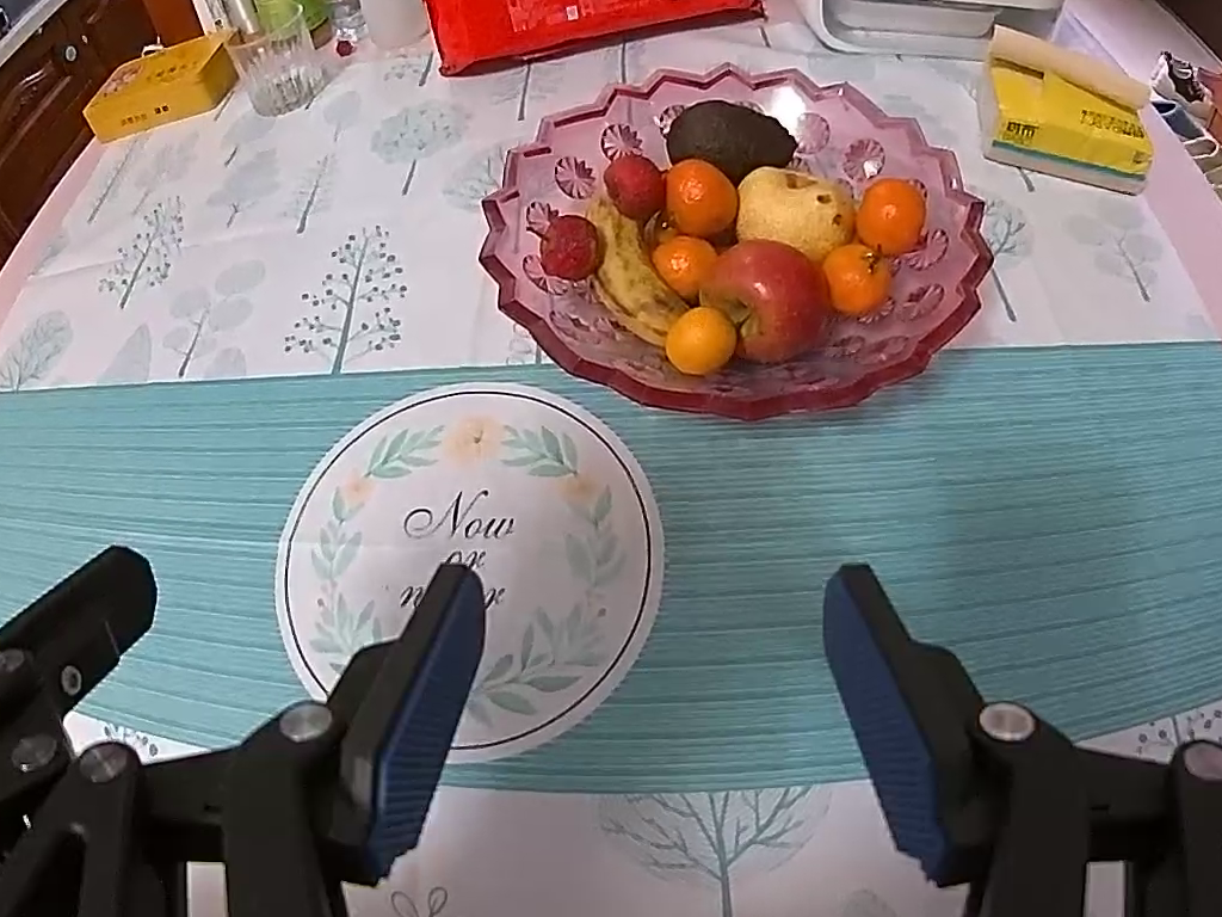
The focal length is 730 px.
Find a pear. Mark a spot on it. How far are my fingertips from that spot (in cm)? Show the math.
Where the fingertips would meet: pixel (659, 587), depth ≈ 12.9 cm
Pear: pixel (794, 211), depth ≈ 38.6 cm
Forward = object depth − fingertip depth = 38.6 − 12.9 = 25.7 cm
Right of the fingertips ≈ 7.6 cm
Down from the fingertips ≈ -13.2 cm
Total distance = √(forward² + right² + down²) = √(25.7² + 7.6² + (-13.2)²) = 29.9 cm
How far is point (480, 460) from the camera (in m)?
0.38
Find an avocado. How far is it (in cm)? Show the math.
Pixel: (728, 136)
Opposite edges: (673, 120), (791, 164)
Size in the image = √((791 − 673)² + (164 − 120)²) = 126 px
True size ≈ 7.7 cm
Distance from the camera = focal length × true size / size in the image = 730 × 7.7 / 126 = 44.6 cm
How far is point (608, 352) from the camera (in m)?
0.35
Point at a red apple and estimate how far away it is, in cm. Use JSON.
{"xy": [767, 297], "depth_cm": 35.3}
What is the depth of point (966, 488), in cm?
35.2
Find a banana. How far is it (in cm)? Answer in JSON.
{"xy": [627, 279], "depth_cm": 38.2}
